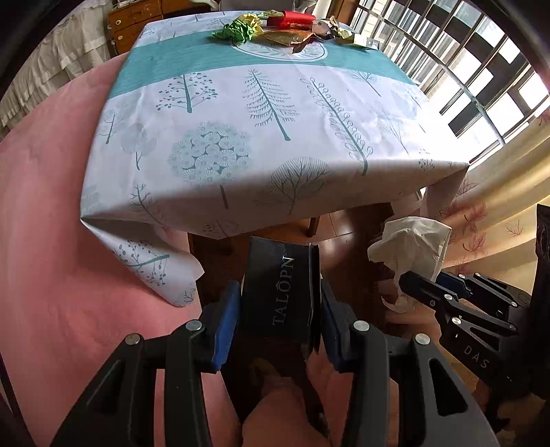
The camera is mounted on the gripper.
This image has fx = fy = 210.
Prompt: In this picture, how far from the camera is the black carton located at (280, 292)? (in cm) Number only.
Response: 10.6

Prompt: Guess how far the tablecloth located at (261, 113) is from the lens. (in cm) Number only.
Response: 22.1

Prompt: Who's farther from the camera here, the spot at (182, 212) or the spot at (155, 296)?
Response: spot at (155, 296)

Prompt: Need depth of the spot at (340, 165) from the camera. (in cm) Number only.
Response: 22.1

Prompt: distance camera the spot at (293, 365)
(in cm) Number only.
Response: 73.4

